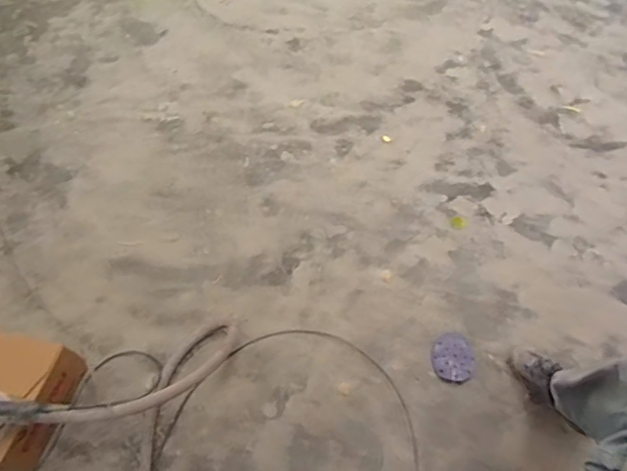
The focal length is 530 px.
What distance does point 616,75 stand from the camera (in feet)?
6.935

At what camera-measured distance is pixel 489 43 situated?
2197 millimetres

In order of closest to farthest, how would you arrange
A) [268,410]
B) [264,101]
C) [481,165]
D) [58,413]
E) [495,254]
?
[58,413] < [268,410] < [495,254] < [481,165] < [264,101]

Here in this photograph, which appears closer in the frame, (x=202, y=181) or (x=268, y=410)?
(x=268, y=410)

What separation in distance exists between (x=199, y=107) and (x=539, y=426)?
5.476ft

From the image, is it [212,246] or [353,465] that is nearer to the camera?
[353,465]

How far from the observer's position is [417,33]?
228.0cm

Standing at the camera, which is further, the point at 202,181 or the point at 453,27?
the point at 453,27

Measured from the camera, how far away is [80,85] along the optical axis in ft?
7.461

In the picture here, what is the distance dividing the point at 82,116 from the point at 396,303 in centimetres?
145.5

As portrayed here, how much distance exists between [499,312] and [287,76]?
1.255 metres

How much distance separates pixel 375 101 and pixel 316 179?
44.8cm

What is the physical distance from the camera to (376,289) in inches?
65.42

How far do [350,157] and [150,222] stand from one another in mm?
750

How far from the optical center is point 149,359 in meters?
1.613

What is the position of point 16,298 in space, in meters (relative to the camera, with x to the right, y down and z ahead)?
(-0.980, 0.210, 1.820)

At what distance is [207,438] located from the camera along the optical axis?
1500 millimetres

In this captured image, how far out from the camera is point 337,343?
5.275 ft

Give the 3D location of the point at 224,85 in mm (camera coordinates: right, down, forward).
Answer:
(-359, -612, 2217)

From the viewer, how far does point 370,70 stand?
2228 millimetres

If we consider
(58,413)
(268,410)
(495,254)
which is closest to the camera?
(58,413)

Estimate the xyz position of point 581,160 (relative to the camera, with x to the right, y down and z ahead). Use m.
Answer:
(0.960, -0.266, 1.866)

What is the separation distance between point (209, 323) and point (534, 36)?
1761 millimetres
